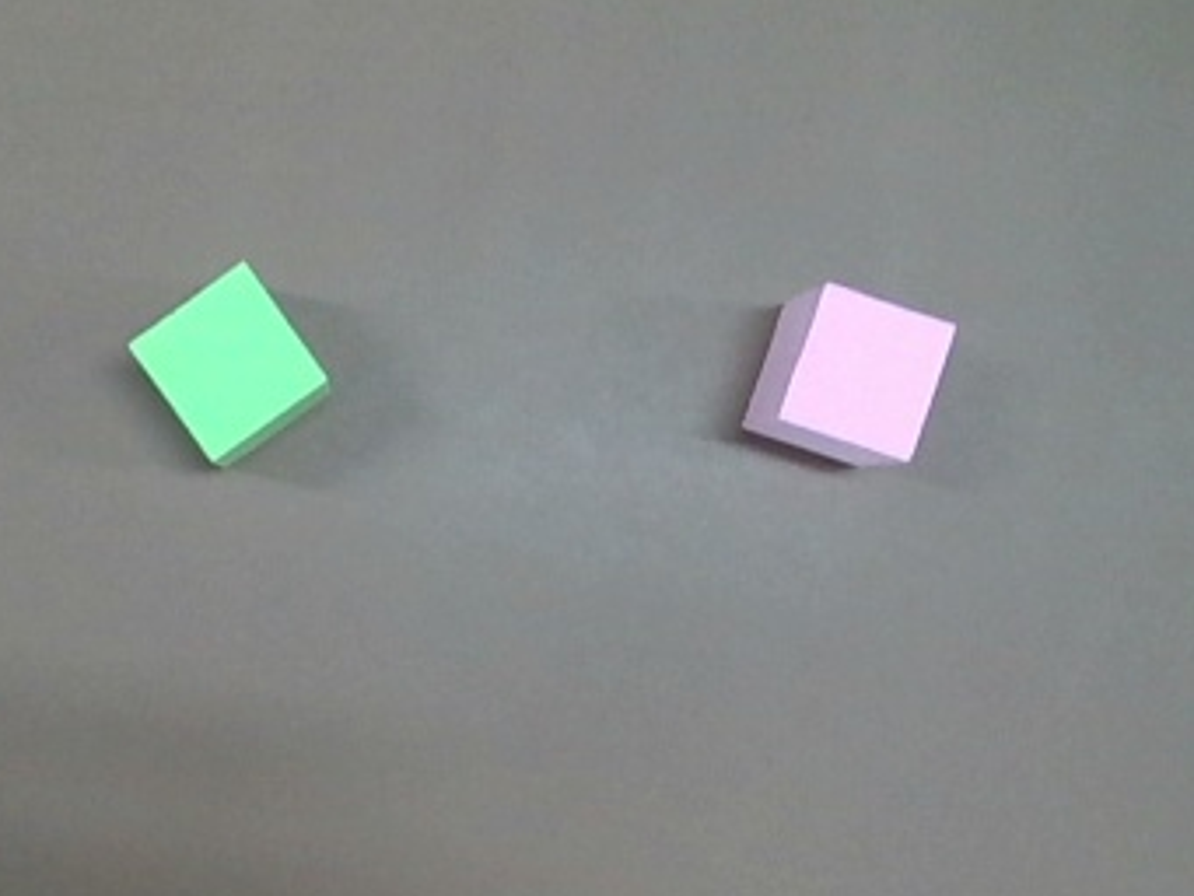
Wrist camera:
Do you know how wide the pink block seen at (856, 365) is? Answer: 7.1 cm
